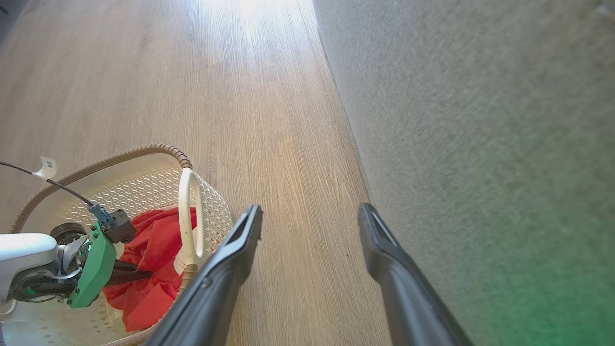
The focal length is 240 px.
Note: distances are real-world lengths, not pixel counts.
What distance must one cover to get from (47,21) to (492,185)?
158.5 centimetres

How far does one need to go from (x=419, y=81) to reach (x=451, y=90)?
0.080 feet

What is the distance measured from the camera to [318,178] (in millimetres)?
405

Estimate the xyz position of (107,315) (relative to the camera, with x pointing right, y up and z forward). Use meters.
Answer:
(-0.310, -0.223, 0.361)

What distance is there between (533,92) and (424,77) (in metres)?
0.053

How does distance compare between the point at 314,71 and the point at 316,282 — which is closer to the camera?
the point at 316,282

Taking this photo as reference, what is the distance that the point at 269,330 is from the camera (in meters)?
0.328

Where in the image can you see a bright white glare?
(259,12)

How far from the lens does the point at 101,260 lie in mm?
260

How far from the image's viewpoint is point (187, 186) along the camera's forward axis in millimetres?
256

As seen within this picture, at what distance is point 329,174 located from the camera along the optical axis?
0.403 metres

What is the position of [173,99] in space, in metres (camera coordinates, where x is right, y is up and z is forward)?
(-0.312, 0.172, 0.556)

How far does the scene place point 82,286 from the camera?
252 mm

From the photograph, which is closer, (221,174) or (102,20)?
(221,174)

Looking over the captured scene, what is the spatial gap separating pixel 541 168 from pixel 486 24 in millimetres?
47

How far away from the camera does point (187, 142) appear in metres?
0.493

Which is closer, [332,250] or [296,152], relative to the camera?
[332,250]

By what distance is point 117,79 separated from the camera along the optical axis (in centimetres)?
64.3
